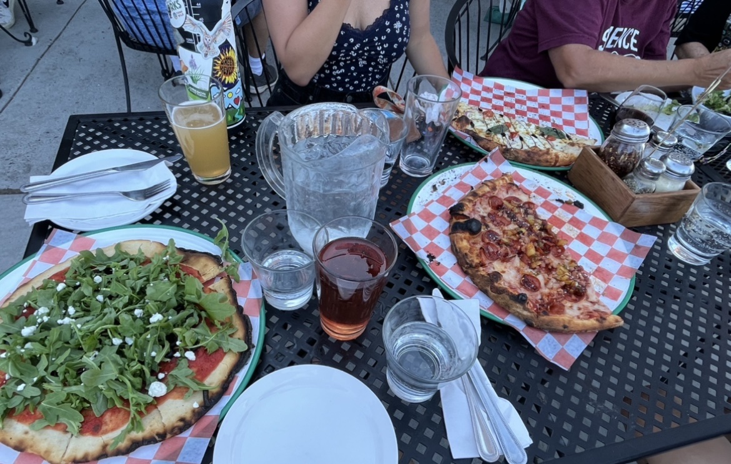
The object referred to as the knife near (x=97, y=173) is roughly 19.9 cm long.
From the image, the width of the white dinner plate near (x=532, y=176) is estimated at 28.8 cm.
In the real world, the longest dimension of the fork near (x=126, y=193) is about 18.0 cm.
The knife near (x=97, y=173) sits 60.4 cm from the camera.
